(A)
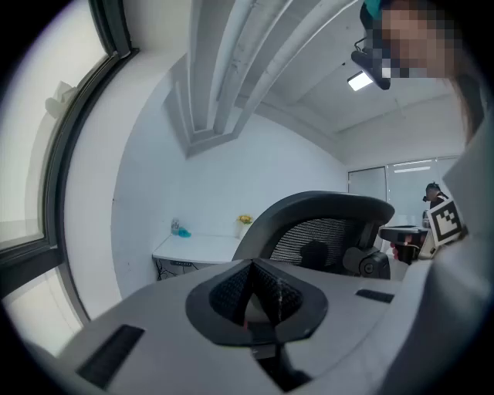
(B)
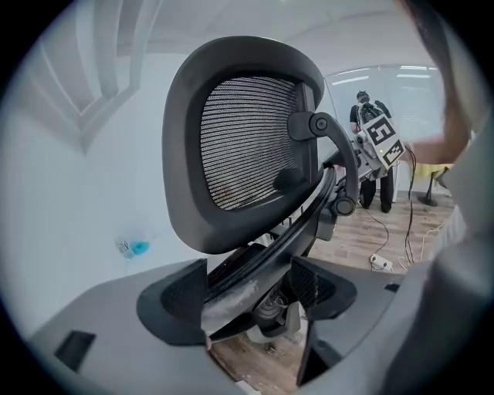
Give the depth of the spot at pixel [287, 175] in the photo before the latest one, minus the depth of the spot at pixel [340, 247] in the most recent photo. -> 1.8 feet.
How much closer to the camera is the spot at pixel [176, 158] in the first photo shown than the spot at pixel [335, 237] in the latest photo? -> 1.0 feet.
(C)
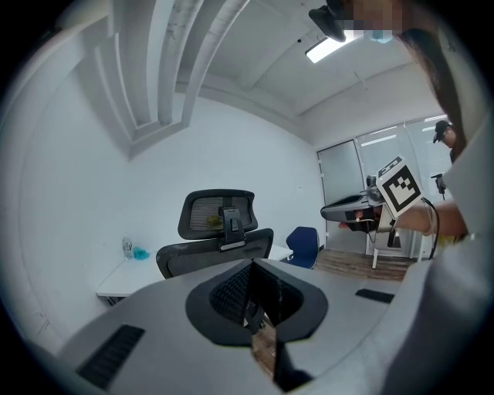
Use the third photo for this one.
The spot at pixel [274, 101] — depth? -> 6.2 feet.
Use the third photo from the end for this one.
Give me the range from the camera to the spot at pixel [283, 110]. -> 5.5 feet.
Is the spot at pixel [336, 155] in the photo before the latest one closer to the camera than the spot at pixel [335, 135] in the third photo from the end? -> Yes.
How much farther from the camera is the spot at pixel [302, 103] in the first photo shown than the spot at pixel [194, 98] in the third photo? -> 3.4 feet.
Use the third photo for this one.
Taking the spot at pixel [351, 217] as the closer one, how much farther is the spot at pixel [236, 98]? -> 4.1 feet.
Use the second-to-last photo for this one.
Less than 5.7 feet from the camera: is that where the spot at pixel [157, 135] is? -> Yes.
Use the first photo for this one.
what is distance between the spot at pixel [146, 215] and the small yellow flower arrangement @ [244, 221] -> 3.3 feet.
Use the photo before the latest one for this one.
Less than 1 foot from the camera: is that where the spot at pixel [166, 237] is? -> No.
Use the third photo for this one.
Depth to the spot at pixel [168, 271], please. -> 1.0 feet.
